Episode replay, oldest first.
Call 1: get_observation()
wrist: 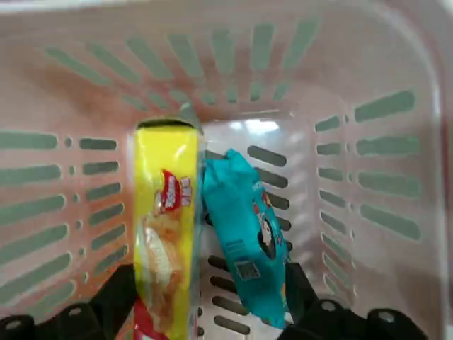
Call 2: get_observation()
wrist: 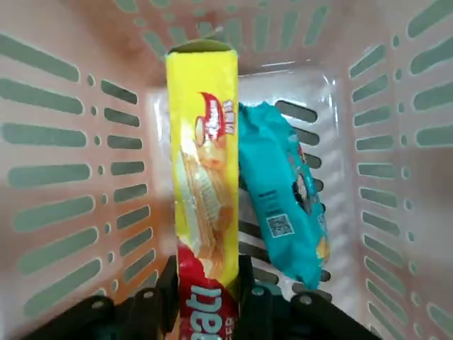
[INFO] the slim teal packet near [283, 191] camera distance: 17.0 cm
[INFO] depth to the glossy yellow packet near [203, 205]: 11.2 cm
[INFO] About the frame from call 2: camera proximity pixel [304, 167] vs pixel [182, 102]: Pixel [182, 102]
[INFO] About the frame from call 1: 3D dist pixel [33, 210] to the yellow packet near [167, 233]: 6.6 cm
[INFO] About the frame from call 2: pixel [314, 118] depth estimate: 21.4 cm
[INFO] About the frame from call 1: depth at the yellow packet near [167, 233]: 14.0 cm
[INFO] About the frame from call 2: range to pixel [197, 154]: 10.9 cm
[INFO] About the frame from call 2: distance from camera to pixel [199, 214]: 11.3 cm
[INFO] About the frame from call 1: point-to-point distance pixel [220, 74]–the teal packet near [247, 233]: 10.3 cm
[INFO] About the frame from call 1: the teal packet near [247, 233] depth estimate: 18.6 cm
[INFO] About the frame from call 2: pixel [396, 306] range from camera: 16.4 cm
